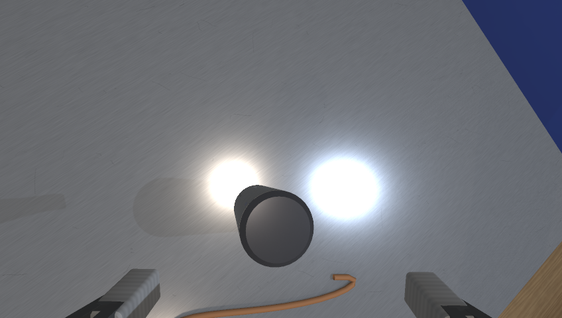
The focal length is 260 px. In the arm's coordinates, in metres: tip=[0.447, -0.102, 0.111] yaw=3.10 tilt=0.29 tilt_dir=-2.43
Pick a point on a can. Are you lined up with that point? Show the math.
Can: at (273, 225)
Going straight down, the gripper lands at: (251, 225)
Offset right in the picture ≈ 0.015 m
Offset up in the picture ≈ -0.001 m
Picture right, in the arm's axes = (cos(yaw), sin(yaw)) = (cos(3.10), sin(3.10)) = (-0.999, 0.042)
Picture up, in the arm's axes = (-sin(yaw), cos(yaw)) = (-0.042, -0.999)
Move = offset right × picture right + offset up × picture up = 0.015 × (-0.999, 0.042) + (-0.001) × (-0.042, -0.999) = (-0.015, 0.002) m
Target = tip + move = (0.447, -0.102) + (-0.015, 0.002) = (0.432, -0.100) m
Distance to move = √((-0.015)² + 0.002²) = 0.015 m
Lined up (within 0.02 m)? 0.015 < 0.02, so yes
